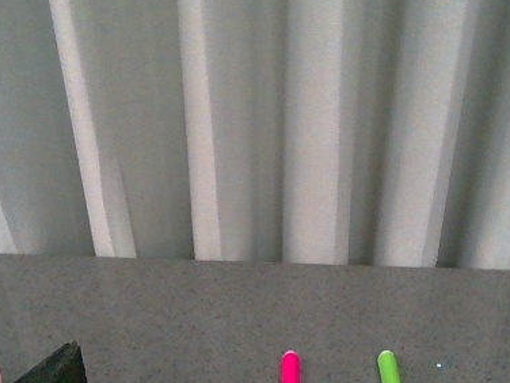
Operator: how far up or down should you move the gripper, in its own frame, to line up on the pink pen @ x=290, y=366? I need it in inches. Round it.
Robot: 10 down
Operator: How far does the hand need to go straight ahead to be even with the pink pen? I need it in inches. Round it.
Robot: 11
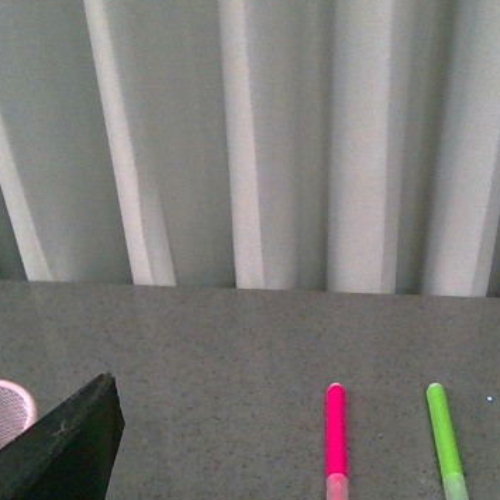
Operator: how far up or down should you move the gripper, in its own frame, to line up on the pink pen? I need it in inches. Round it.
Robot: 10 down
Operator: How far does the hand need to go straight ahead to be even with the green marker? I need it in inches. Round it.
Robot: 9
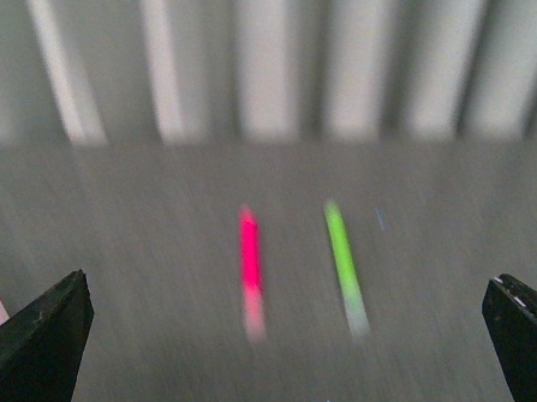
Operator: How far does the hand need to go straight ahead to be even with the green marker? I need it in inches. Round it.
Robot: 11
